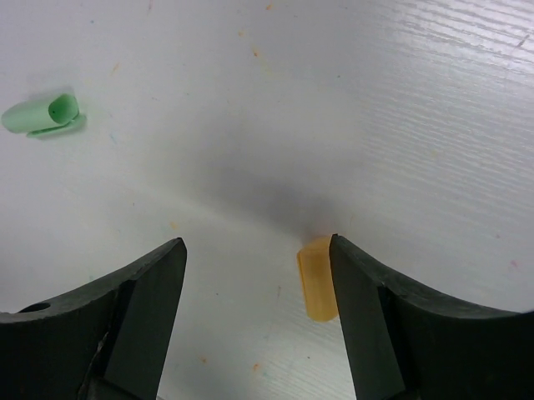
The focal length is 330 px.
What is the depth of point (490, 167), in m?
0.151
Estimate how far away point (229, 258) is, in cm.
19.9
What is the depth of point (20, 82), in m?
0.204
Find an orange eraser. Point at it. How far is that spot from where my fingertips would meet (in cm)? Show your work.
Where the fingertips would meet: at (256, 245), depth ≈ 14.9 cm
Orange eraser: at (317, 287), depth ≈ 17.7 cm
Ahead = object depth − fingertip depth = 17.7 − 14.9 = 2.8 cm
Right of the fingertips ≈ 3.1 cm
Down from the fingertips ≈ 2.7 cm
Total distance = √(ahead² + right² + down²) = √(2.8² + 3.1² + 2.7²) = 5.0 cm
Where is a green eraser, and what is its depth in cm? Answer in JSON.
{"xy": [42, 115], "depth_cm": 18.7}
